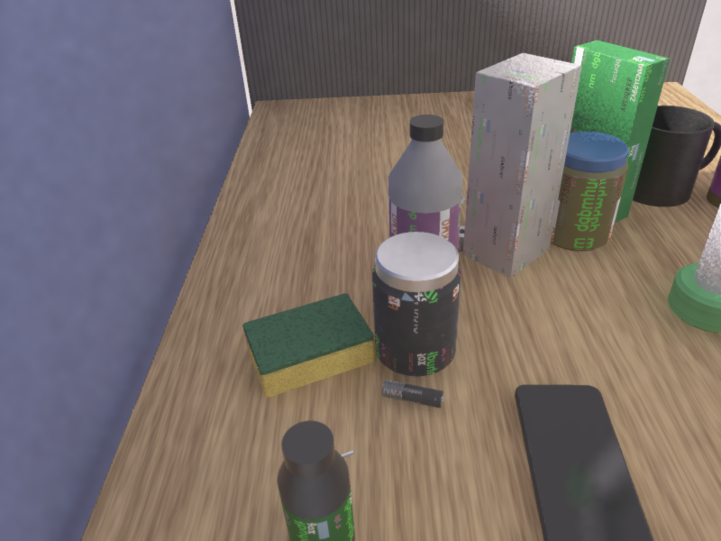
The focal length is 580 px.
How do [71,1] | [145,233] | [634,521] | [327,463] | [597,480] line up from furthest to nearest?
[145,233] → [71,1] → [597,480] → [634,521] → [327,463]

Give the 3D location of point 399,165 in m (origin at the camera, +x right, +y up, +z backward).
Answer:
(0.036, 0.096, -0.529)

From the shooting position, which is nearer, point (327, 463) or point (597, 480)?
point (327, 463)

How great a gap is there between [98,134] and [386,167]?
43.0 centimetres

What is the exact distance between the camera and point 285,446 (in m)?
0.330

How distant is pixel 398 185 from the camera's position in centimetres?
52.5

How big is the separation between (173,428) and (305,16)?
0.763m

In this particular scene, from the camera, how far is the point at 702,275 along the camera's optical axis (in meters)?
0.532

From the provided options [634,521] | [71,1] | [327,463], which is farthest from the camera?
[71,1]

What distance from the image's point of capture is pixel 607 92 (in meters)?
0.622

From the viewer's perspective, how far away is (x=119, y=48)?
21.53 inches

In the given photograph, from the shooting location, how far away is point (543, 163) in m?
0.560

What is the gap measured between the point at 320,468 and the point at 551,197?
40.1cm

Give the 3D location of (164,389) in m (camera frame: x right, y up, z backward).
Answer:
(-0.174, -0.105, -0.514)

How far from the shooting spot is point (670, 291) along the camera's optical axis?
56.9 centimetres

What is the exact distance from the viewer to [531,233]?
60.7 centimetres

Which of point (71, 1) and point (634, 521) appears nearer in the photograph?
point (634, 521)

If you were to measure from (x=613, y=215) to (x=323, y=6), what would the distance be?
24.46 inches

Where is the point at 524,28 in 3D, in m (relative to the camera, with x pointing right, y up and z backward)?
(0.283, 0.417, -1.001)

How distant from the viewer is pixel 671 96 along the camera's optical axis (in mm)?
1000

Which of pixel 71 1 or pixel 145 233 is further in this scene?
pixel 145 233

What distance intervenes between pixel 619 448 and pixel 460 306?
0.203 meters

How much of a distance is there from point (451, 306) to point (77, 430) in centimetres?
30.7
